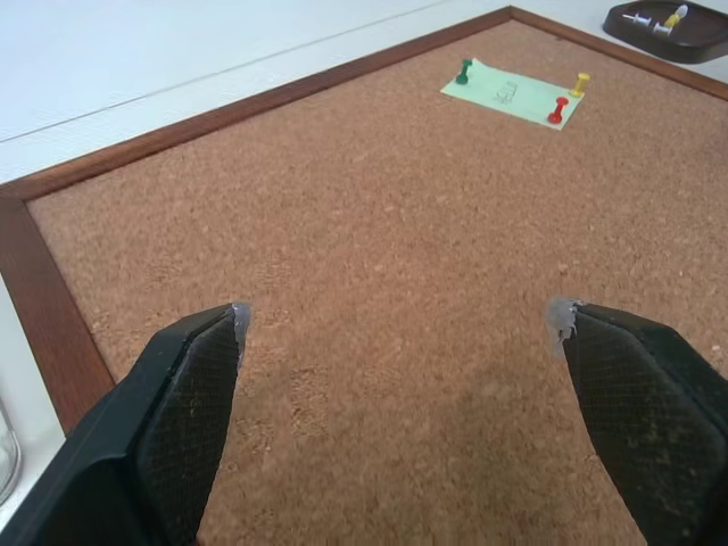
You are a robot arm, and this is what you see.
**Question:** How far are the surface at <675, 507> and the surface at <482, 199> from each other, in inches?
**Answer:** 6.3 inches

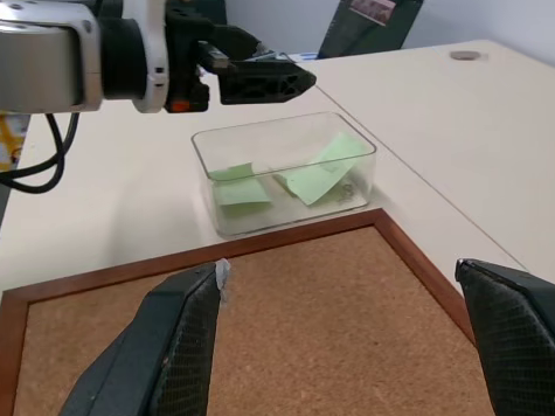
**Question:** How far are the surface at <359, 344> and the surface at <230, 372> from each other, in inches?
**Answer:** 3.1 inches

